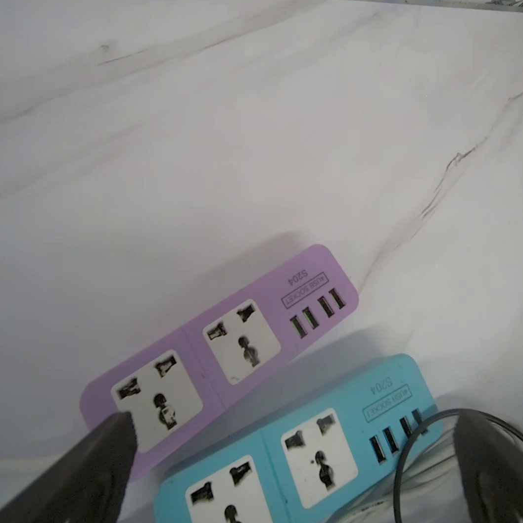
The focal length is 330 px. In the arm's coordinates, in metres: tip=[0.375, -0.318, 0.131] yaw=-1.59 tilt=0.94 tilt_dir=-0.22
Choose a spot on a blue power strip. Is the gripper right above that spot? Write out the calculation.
Blue power strip: at (391, 382)
Going straight down, the gripper lands at: (244, 424)
Gap right in the image ~ 0.082 m
Gap up in the image ~ 0.021 m
Image right, in the arm's axes = (cos(yaw), sin(yaw)) = (cos(-1.59), sin(-1.59)) = (-0.019, -1.000)
Image up, in the arm's axes = (-sin(yaw), cos(yaw)) = (1.000, -0.019)
Move = gap right * image right + gap up * image up = 0.082 * (-0.019, -1.000) + 0.021 * (1.000, -0.019) = (0.019, -0.082) m
Target = tip + move = (0.375, -0.318) + (0.019, -0.082) = (0.394, -0.400) m
Length of the move = sqrt(0.019**2 + (-0.082)**2) = 0.084 m
Lined up (within 0.02 m)? 0.084 >= 0.02, so no
